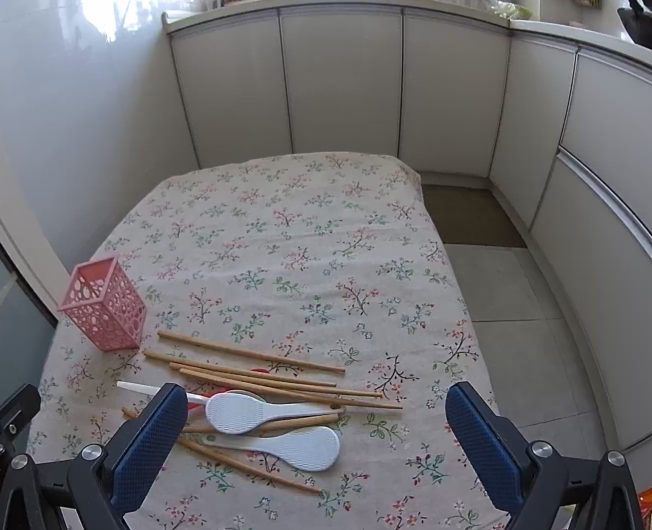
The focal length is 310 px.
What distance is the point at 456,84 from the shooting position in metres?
0.902

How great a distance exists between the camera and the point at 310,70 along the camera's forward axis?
91.2cm

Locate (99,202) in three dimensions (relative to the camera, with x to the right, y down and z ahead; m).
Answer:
(-0.570, -0.177, 0.612)

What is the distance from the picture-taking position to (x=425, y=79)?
0.904m

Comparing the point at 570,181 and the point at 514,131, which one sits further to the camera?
the point at 514,131

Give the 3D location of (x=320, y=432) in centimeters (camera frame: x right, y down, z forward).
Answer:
(-0.5, 15.8, 25.8)

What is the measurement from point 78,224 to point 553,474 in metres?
0.816

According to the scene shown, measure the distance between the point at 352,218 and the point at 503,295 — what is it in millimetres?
572

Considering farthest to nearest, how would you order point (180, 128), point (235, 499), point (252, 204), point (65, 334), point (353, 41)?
point (180, 128)
point (353, 41)
point (252, 204)
point (65, 334)
point (235, 499)

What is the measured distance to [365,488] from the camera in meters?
0.220

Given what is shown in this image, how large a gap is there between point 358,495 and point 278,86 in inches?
44.89

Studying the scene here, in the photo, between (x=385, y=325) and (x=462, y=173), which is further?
(x=462, y=173)

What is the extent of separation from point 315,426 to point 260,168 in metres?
0.564

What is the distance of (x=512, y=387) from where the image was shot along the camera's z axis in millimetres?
583

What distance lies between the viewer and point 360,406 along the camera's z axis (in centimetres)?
27.7

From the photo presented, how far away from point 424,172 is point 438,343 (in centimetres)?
101.5

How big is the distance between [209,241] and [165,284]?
0.112 metres

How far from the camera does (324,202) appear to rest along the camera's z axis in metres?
0.553

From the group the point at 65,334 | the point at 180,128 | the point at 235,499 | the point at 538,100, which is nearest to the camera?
the point at 235,499

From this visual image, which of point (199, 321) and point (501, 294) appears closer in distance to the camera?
point (199, 321)

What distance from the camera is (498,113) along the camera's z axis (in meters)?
0.948

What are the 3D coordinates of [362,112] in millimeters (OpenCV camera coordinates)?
(135, -561, 1015)

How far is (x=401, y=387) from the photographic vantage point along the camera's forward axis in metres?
0.295
